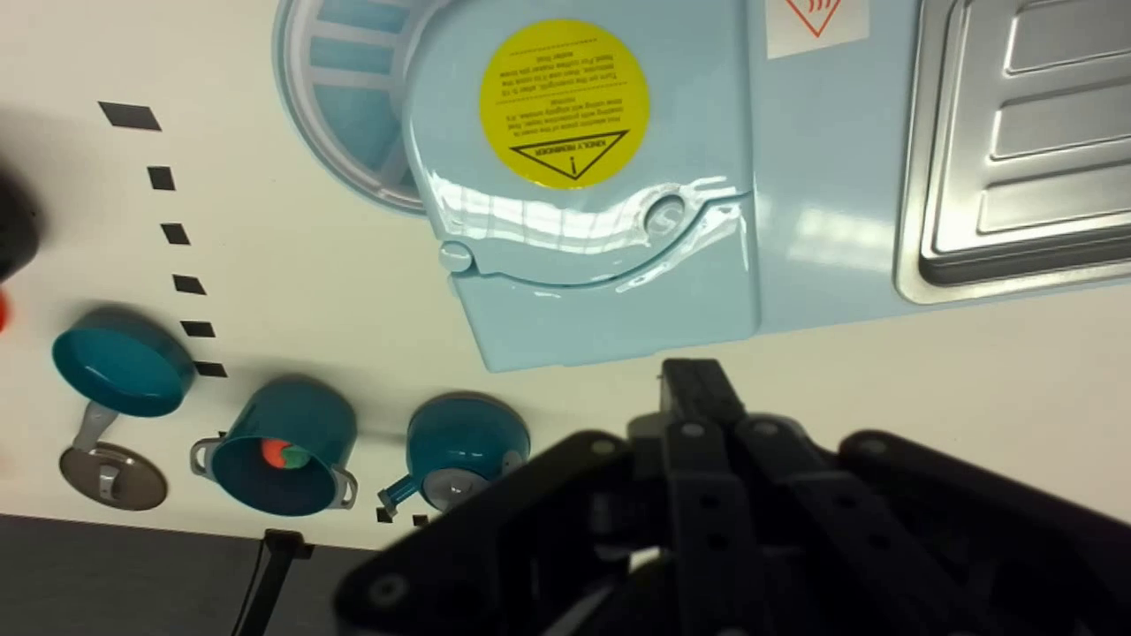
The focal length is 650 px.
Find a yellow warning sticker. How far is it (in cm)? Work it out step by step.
Location: (565, 104)
Opposite edges: (479, 104), (648, 104)
Apparent size = 648 − 479 = 169 px
Physical size ≈ 6.4 cm
Depth = focal length × physical size / apparent size = 650 × 6.4 / 169 = 24.6 cm
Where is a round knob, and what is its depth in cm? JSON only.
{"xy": [456, 256], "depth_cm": 28.8}
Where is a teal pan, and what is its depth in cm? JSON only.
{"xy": [123, 364], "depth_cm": 60.4}
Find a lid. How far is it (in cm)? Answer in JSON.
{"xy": [115, 477], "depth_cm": 70.1}
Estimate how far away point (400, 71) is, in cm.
28.7
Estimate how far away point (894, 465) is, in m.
0.12
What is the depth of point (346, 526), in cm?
77.6
